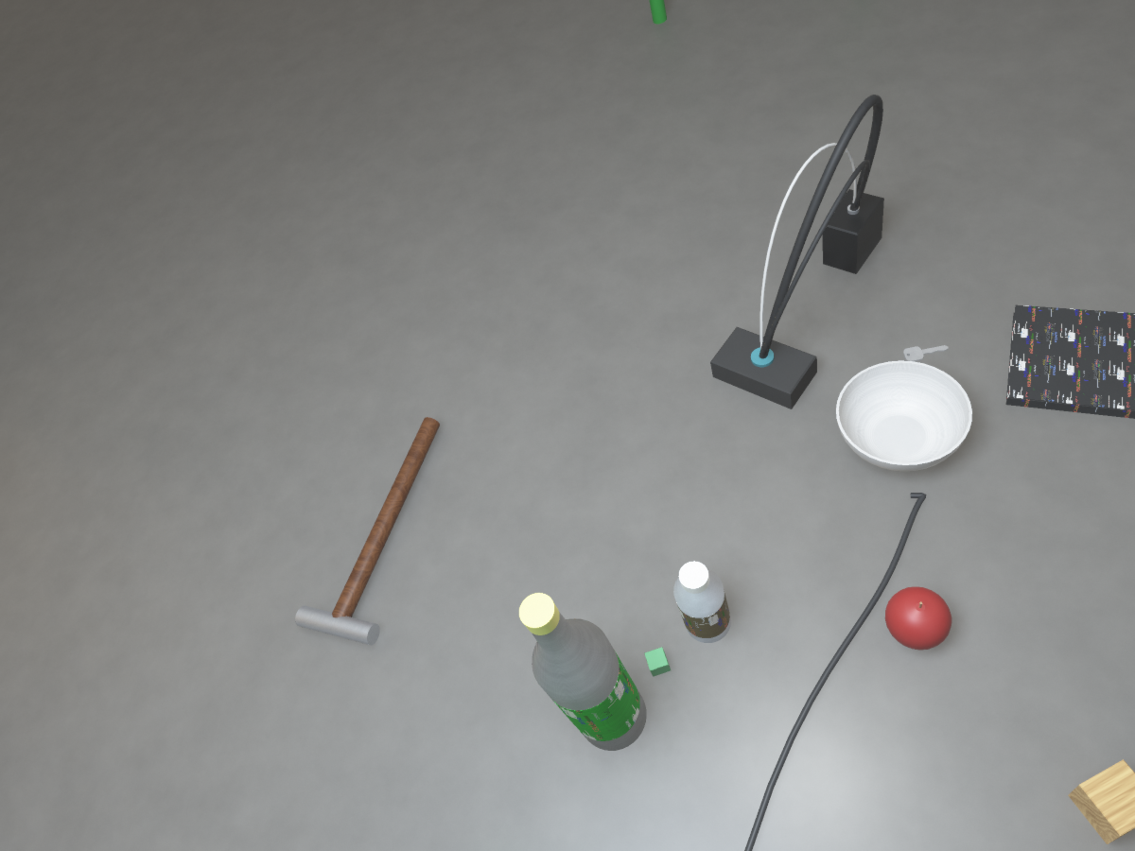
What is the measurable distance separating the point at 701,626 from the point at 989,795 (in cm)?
30.8

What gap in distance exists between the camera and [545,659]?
745mm

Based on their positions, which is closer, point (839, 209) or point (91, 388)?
point (839, 209)

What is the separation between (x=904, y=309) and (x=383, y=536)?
2.491 ft

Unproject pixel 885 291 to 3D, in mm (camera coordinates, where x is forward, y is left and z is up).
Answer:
(1163, -437, 184)

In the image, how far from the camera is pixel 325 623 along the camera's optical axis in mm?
1060

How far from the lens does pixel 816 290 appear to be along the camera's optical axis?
1194 mm

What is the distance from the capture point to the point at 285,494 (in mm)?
1229

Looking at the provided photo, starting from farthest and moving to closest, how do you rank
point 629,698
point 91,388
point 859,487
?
point 91,388
point 859,487
point 629,698

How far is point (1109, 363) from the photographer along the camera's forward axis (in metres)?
1.003

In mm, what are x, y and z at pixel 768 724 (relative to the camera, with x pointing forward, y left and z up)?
(886, -210, -313)

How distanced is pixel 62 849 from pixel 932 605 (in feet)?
3.379

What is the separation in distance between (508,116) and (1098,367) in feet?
3.596

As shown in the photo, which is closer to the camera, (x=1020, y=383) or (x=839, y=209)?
(x=1020, y=383)

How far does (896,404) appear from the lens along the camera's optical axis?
41.40 inches

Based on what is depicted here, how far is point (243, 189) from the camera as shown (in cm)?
170.8

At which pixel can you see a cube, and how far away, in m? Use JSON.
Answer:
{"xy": [1108, 801], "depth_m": 0.737}

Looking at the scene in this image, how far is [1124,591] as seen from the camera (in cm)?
87.2
